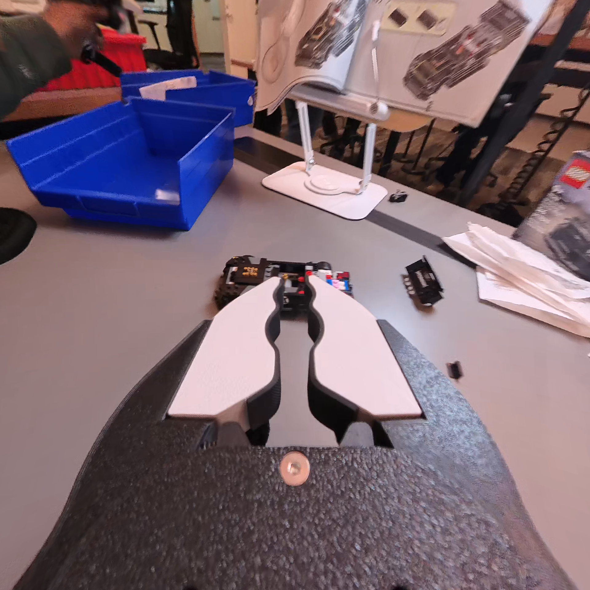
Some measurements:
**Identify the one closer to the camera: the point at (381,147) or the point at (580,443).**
The point at (580,443)

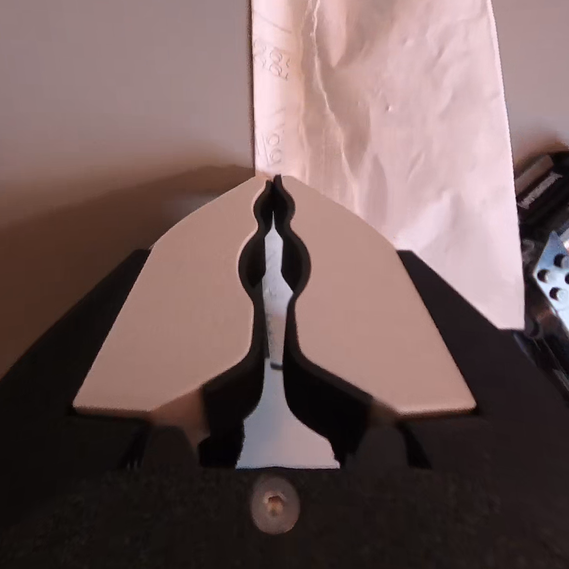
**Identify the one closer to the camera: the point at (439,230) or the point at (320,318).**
The point at (320,318)

